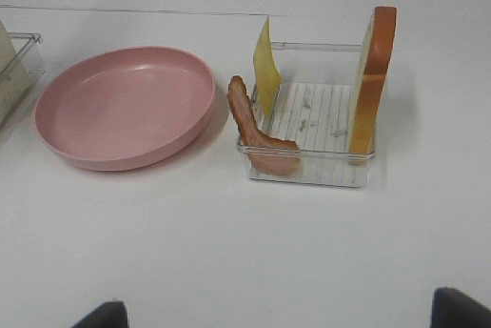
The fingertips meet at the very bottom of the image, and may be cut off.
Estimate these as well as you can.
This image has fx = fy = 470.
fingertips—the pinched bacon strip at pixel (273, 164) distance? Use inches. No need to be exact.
14 in
